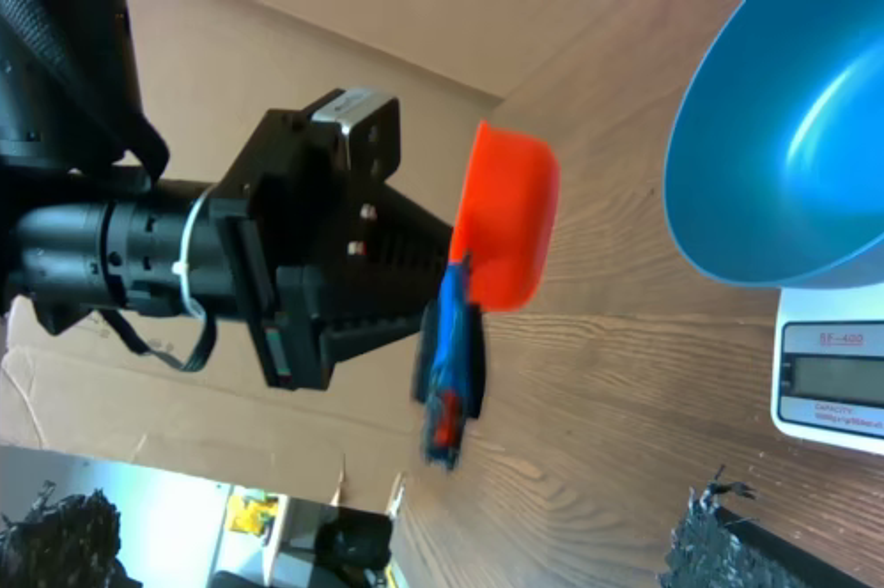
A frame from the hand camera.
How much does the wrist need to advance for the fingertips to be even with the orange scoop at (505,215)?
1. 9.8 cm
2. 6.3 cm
1
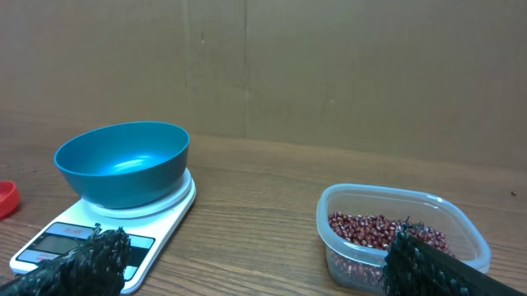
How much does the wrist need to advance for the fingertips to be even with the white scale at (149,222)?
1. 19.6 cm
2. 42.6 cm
1
